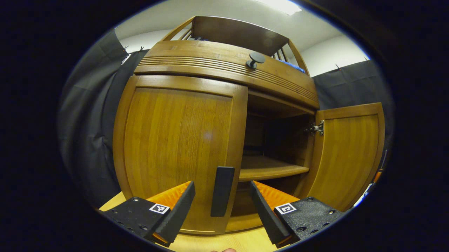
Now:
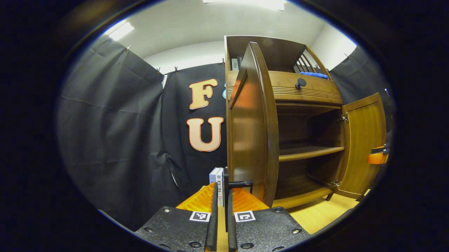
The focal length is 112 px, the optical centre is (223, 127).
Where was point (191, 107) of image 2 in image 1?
hidden
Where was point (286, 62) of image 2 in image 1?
hidden
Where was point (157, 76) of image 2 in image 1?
[120, 54]
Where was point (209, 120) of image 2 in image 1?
hidden
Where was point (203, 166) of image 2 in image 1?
hidden
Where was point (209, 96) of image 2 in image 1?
hidden
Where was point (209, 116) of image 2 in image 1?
hidden
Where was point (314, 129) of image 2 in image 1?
[269, 136]
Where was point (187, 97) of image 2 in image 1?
hidden
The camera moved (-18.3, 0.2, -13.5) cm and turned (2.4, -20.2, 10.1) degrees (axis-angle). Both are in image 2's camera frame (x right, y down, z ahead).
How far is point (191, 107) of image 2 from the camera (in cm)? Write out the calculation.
In image 1: hidden, so can't triangulate
Estimated depth ≈ 98.1 cm
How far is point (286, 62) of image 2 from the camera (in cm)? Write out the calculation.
In image 1: hidden, so can't triangulate
Estimated depth ≈ 69.2 cm
